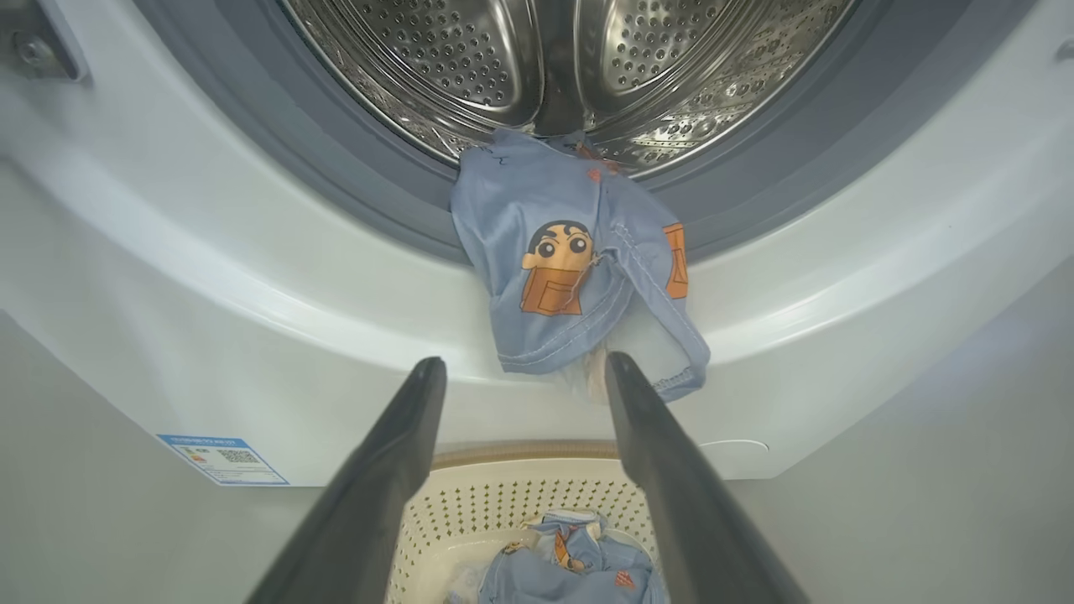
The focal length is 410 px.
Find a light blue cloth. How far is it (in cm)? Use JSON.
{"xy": [568, 233], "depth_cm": 19.5}
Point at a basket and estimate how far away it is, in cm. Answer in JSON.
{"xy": [490, 489], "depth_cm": 34.7}
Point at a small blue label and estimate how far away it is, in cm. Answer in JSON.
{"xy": [225, 458], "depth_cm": 33.9}
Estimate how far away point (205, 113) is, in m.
0.153
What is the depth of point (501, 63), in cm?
45.2
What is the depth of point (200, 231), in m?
0.190
